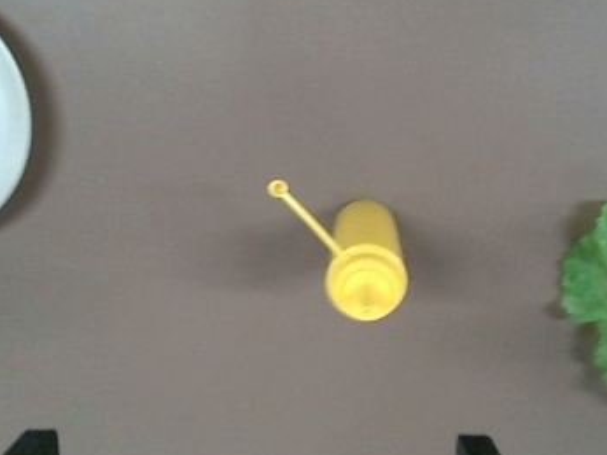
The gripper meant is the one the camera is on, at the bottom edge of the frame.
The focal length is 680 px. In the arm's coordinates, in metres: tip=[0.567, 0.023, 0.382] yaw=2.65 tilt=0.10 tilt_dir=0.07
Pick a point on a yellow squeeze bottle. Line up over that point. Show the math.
Yellow squeeze bottle: at (364, 263)
Spot straight below the gripper: (323, 232)
Offset right in the picture ≈ 0.025 m
Offset up in the picture ≈ -0.015 m
Picture right, in the arm's axes = (cos(yaw), sin(yaw)) = (cos(2.65), sin(2.65)) = (-0.882, 0.472)
Picture up, in the arm's axes = (-sin(yaw), cos(yaw)) = (-0.472, -0.882)
Move = offset right × picture right + offset up × picture up = 0.025 × (-0.882, 0.472) + (-0.015) × (-0.472, -0.882) = (-0.015, 0.025) m
Goal = tip + move = (0.567, 0.023) + (-0.015, 0.025) = (0.552, 0.048) m
Length of the move = √((-0.015)² + 0.025²) = 0.029 m
Lined up already (within 0.02 m)? 0.029 ≥ 0.02, so no
